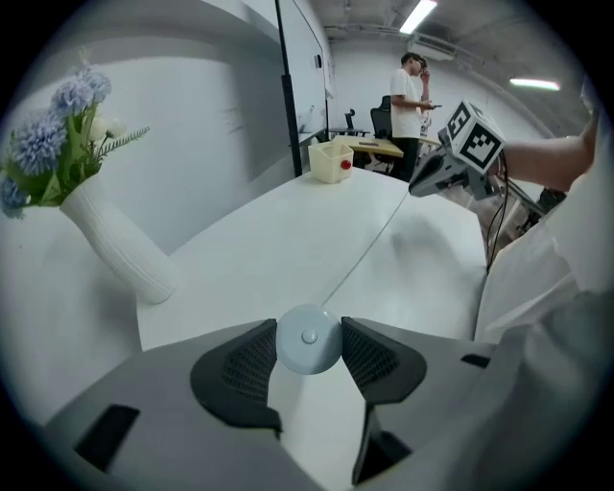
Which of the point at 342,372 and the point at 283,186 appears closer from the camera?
the point at 342,372

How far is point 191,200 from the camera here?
468 mm

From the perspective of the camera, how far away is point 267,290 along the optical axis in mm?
219

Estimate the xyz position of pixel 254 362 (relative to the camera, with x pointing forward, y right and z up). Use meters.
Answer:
(0.062, -0.028, -0.062)

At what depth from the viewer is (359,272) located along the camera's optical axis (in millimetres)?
228

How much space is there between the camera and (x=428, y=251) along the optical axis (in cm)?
24.1

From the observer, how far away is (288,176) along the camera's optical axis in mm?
1306

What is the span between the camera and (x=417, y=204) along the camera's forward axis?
13.74 inches

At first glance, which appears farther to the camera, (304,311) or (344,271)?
(344,271)

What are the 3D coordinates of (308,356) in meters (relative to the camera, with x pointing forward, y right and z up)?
(0.080, 0.001, -0.071)

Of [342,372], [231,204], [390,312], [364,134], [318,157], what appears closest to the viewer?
[342,372]

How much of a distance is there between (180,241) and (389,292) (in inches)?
26.18

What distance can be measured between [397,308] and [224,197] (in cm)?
78.9

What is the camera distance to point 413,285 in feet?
0.66

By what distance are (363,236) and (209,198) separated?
64.3 cm

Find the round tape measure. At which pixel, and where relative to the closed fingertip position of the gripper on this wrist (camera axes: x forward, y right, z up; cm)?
(308, 340), offset (-2.4, -0.7, -1.0)

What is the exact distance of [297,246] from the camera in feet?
0.91

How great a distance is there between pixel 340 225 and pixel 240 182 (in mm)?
691
